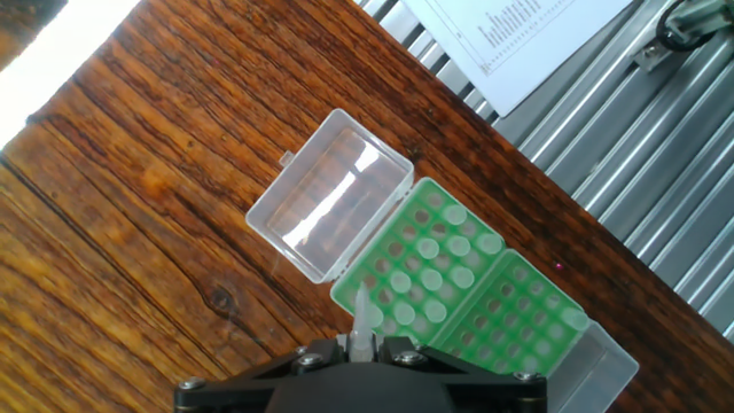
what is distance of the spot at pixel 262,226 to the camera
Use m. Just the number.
0.449
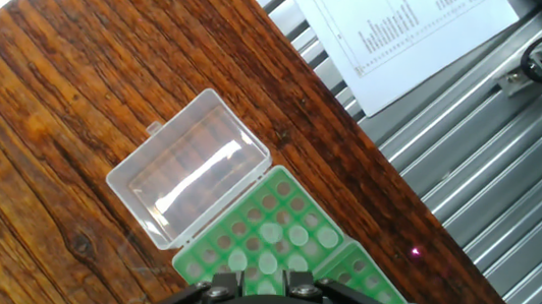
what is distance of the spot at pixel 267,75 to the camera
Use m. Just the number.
0.510
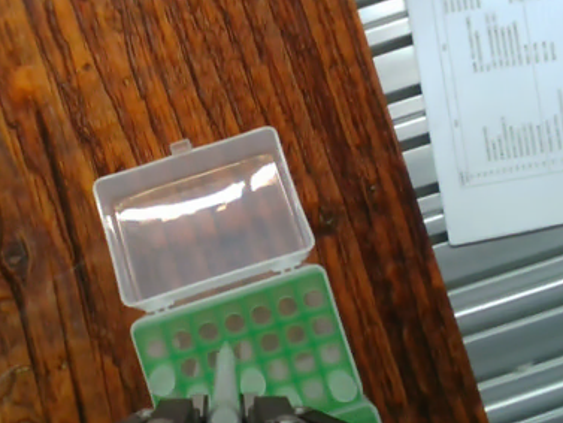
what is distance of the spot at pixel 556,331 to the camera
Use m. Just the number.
0.557
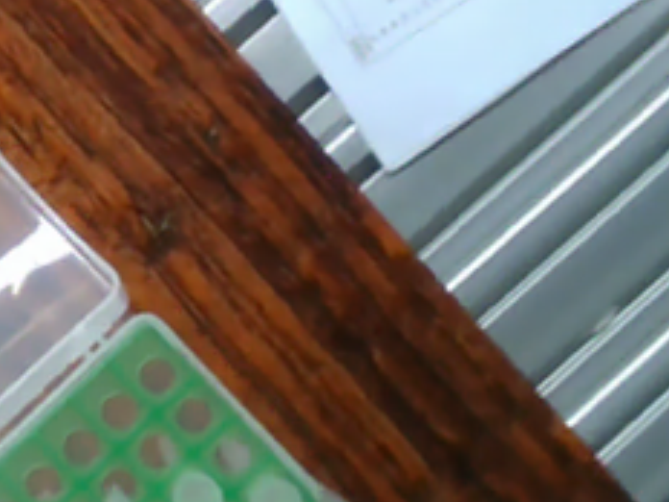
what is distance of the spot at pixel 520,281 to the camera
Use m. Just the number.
0.577
